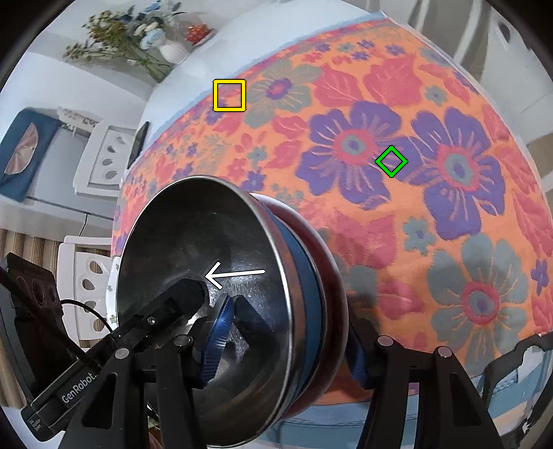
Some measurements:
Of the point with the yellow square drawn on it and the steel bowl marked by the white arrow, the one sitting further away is the point with the yellow square drawn on it.
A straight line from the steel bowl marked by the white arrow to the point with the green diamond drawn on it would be 0.166 meters long.
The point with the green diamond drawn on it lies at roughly 0.148 meters from the camera.
